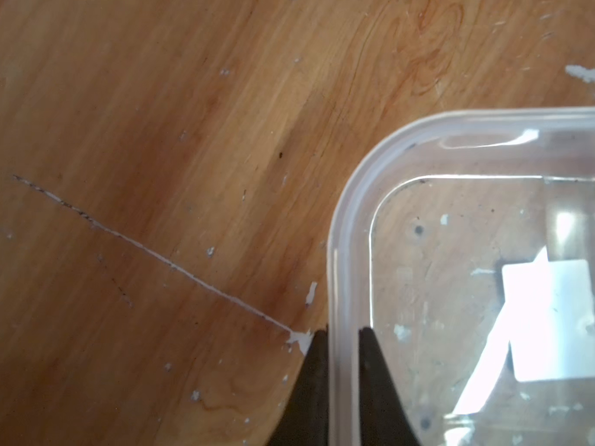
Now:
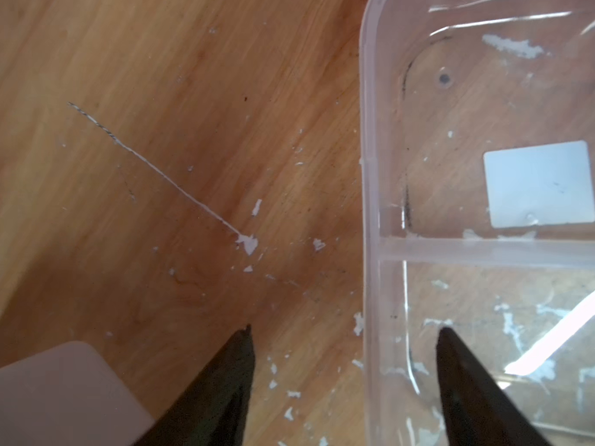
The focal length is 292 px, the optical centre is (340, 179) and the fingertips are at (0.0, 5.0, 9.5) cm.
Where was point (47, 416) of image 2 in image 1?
out of view
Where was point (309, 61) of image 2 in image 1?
[361, 104]
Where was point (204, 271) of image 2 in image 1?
[245, 387]
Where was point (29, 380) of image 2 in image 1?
out of view
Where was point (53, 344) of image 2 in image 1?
out of view
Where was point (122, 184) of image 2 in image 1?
[108, 282]
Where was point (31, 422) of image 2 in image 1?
out of view
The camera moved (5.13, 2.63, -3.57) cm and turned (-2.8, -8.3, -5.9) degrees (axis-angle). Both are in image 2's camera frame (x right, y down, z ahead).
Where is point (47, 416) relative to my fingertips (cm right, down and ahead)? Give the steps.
In image 1: out of view, so can't triangulate
Estimated depth ~ 14.6 cm
Right of the camera ~ -14.8 cm
Down from the camera ~ 11.2 cm
Offset = (right, down, depth) - fingertips = (-14.8, 11.2, 14.6) - (0.0, 5.0, 9.5) = (-14.8, 6.2, 5.1) cm
Between the fingers? no
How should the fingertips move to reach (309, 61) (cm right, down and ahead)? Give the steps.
In image 1: (361, 104)
Lens distortion: small
Corrected for the turn = (361, 104) rotated by (2.8, 8.3, 5.9) degrees = (414, 92)
Shift in x = 414 - 309 = 105 px
Pixels from centre = 414 - 340 = 74 px
Depth = (focal length * move right - pixels from centre * move ahead) / shift = (292 * 5.13 - 74 * (-3.57)) / 105 = (1497.96 - (-264.18)) / 105 = 1762.14 / 105 = 16.8 cm
Right of the camera ~ -1.8 cm
Down from the camera ~ -6.4 cm
Offset = (right, down, depth) - fingertips = (-1.8, -6.4, 16.8) - (0.0, 5.0, 9.5) = (-1.8, -11.4, 7.3) cm
Between the fingers? no
